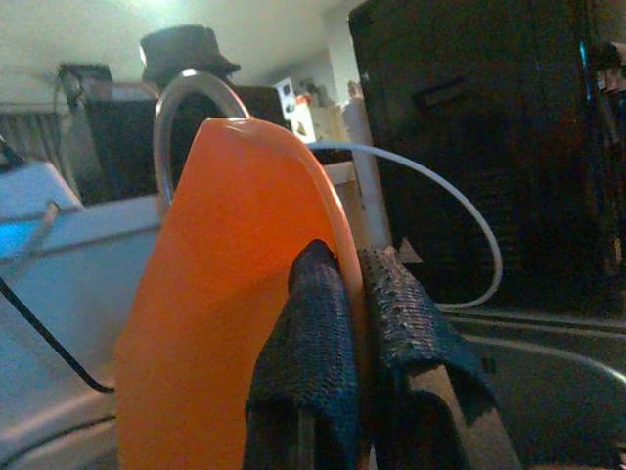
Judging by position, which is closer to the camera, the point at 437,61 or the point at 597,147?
the point at 597,147

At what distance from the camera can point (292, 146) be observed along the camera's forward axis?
10.8 centimetres

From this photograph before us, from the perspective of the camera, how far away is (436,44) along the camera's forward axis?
492 mm

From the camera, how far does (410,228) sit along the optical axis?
584 millimetres

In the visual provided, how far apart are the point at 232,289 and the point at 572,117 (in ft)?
1.368

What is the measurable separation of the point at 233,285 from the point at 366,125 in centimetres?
49.2

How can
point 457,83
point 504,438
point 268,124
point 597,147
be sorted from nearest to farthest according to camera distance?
1. point 504,438
2. point 268,124
3. point 597,147
4. point 457,83

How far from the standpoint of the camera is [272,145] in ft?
0.396

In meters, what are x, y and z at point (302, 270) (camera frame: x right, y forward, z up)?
(-0.003, 0.080, -0.007)

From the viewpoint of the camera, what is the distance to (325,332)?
64mm

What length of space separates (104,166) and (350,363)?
1.909 feet

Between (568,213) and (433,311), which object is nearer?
(433,311)

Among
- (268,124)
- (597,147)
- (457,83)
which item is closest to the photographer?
(268,124)

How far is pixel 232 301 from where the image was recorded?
0.535 feet

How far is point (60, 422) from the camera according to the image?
1.339 feet

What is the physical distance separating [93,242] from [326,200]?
0.414 meters

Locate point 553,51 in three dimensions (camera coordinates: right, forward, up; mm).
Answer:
(245, 406, 195)

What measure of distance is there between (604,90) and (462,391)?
0.484m

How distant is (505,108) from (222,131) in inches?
16.16

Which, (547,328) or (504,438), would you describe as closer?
(504,438)

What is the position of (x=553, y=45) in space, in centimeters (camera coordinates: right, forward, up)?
(24.5, 40.5, 20.0)

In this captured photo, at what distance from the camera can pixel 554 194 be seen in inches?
17.29

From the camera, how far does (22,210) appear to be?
0.364 meters
